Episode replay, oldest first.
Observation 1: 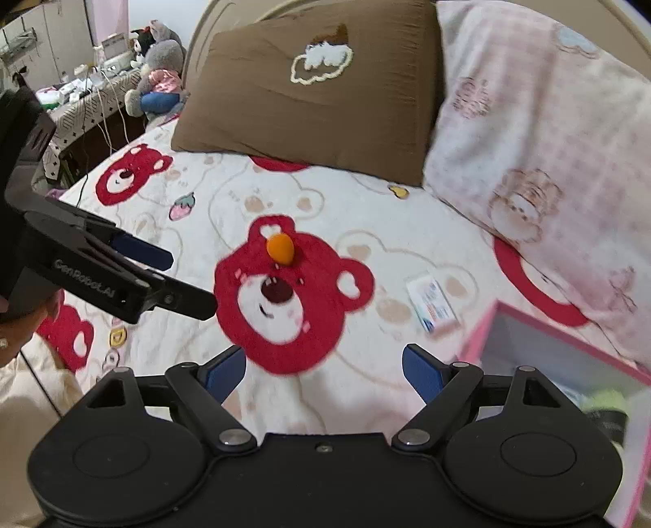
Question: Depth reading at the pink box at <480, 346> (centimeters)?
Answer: 24.5 cm.

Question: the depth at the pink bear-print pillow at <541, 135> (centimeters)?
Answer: 30.3 cm.

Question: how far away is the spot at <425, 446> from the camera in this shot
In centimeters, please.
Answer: 5.3 cm.

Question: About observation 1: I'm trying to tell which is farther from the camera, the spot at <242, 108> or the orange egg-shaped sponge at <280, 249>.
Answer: The spot at <242, 108>.

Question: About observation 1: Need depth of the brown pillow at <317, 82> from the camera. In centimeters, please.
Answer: 46.3 cm.

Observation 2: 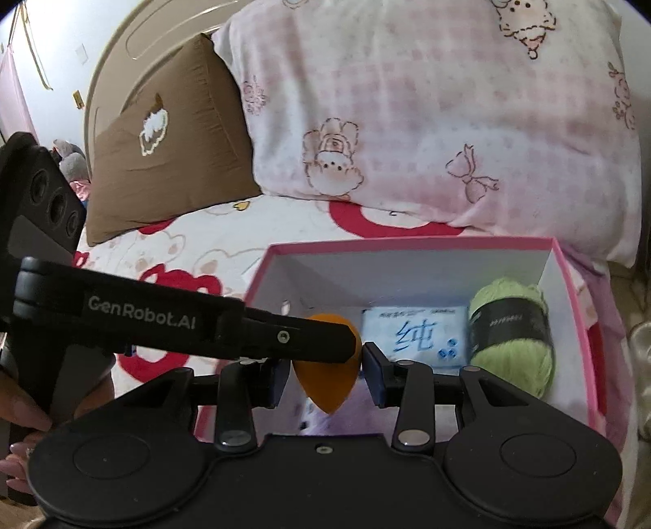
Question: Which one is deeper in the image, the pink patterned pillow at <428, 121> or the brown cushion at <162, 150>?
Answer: The brown cushion.

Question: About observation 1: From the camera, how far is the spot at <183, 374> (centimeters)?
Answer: 8.2 cm.

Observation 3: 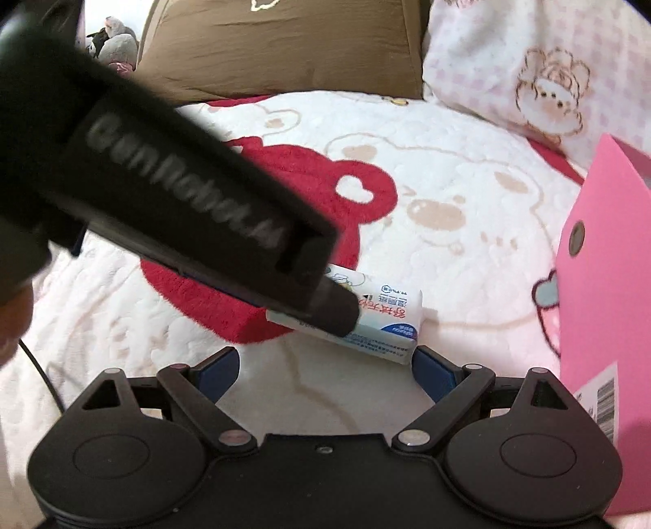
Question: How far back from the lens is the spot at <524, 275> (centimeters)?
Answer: 18.2 cm.

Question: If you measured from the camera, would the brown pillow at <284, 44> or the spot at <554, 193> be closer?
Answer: The spot at <554, 193>.

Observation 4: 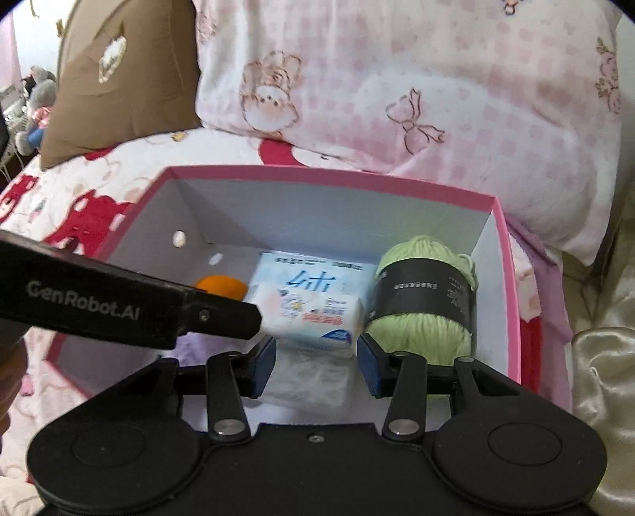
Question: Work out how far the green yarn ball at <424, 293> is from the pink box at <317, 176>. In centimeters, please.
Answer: 11.1 cm.

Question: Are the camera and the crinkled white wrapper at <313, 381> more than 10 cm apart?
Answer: Yes.

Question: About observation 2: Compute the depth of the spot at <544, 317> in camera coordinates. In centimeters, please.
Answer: 21.7 cm.

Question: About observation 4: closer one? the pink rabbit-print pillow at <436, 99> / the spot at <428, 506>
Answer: The spot at <428, 506>.

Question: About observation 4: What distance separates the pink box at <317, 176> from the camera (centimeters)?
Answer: 20.8 cm.

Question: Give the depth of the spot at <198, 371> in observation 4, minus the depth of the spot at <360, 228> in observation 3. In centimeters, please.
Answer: -13.1 cm.

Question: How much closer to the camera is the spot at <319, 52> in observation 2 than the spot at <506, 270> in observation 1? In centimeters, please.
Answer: 6.7 cm.

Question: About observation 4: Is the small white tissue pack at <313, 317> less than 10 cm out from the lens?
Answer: No.

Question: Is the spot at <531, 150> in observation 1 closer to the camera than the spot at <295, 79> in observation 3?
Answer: Yes.

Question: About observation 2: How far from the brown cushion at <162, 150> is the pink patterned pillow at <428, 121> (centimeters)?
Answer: 52.2 cm.

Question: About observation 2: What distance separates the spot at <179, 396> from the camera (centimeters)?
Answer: 7.0 cm.

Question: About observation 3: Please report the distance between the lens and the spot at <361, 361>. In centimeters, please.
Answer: 15.8 cm.

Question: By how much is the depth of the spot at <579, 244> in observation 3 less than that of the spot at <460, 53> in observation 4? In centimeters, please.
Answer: 6.6 cm.

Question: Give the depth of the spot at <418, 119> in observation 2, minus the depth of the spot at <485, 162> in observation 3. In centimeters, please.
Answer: 7.7 cm.

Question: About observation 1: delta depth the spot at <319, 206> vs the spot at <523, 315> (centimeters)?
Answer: 24.7 cm.

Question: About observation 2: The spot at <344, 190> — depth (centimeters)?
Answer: 45.3 cm.

